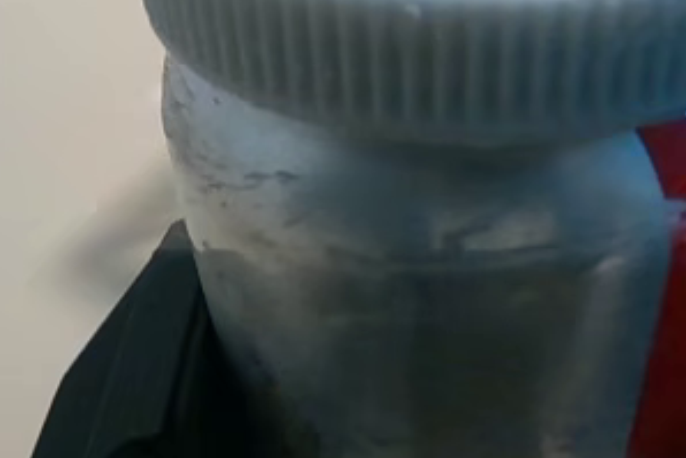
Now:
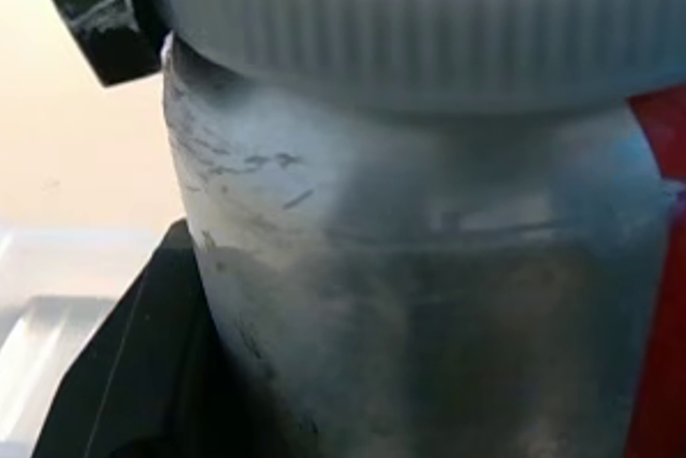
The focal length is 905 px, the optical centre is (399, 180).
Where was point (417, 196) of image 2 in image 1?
moved
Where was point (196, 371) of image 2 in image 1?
on the gripper
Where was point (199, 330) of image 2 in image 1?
on the gripper
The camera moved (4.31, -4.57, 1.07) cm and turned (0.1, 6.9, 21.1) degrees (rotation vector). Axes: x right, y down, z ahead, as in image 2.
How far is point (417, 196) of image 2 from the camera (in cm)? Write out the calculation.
Match in image 1: it moved, so can't triangulate
Depth ≈ 7.3 cm
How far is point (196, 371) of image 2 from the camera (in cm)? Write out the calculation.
Match in image 1: it moves with the camera, so can't triangulate
Depth ≈ 9.3 cm
